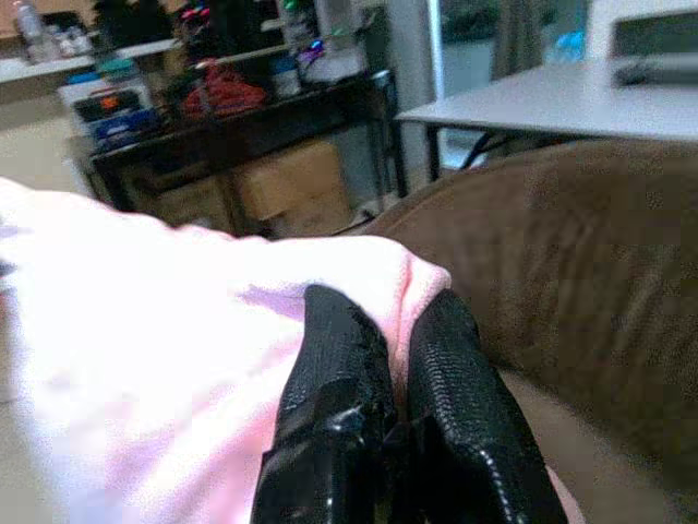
Tell me how far it is between pixel (457,388) and pixel (659,79). Measure in cm. Digits only.
110.0
Can you tell how far pixel (477,346) is from the camera? Measure in cm. Digits only.
7.1
Say whether pixel (592,367) sits closer to the lens than pixel (659,79) does. (yes/no)
yes
